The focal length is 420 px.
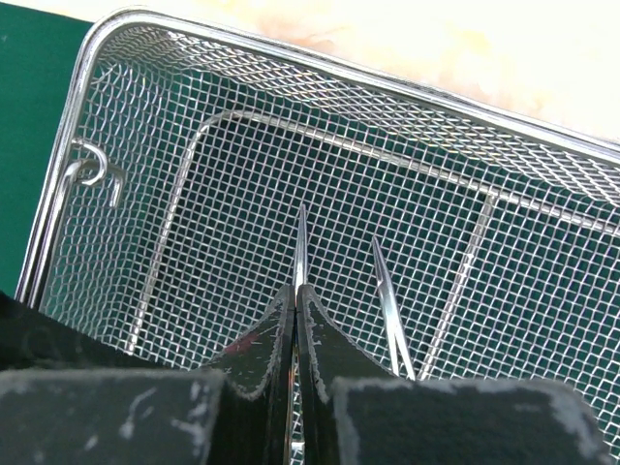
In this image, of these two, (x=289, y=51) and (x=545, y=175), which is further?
(x=545, y=175)

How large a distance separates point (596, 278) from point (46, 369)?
22.8cm

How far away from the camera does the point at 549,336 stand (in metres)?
0.20

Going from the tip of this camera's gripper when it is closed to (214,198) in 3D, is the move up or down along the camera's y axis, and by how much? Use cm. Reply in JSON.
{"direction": "up", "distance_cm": 4.0}

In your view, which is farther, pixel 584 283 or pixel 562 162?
pixel 584 283

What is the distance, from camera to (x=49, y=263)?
0.17 m

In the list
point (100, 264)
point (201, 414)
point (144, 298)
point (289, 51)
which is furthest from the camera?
point (144, 298)

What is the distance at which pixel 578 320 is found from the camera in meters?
0.20

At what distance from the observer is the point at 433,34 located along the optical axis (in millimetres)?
208

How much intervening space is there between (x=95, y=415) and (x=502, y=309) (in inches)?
8.27

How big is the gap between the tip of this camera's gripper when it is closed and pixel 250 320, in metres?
0.09

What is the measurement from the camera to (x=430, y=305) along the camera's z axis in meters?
0.21

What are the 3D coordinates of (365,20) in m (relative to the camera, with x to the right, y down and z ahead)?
(0.028, -0.107, 0.212)

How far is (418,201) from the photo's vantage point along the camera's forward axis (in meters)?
0.21

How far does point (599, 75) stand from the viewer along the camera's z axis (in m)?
0.20

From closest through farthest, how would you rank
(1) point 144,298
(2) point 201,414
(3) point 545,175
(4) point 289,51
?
1. (2) point 201,414
2. (4) point 289,51
3. (3) point 545,175
4. (1) point 144,298

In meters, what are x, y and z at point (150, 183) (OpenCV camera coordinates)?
(-0.088, -0.027, 0.230)

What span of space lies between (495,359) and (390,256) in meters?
0.07

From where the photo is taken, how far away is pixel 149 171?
0.744 feet

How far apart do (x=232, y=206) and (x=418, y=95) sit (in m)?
0.12

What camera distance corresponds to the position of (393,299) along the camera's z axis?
0.21 meters

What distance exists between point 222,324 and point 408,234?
4.35 inches

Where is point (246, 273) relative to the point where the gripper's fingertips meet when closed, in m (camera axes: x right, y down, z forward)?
(-0.030, 0.001, 0.077)

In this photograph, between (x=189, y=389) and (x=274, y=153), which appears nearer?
(x=189, y=389)

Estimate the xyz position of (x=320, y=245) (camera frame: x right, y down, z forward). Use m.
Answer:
(0.005, 0.007, 0.219)

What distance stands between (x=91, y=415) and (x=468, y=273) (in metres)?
0.20

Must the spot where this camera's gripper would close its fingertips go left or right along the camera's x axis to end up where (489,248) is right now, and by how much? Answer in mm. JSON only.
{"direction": "right", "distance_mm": 93}
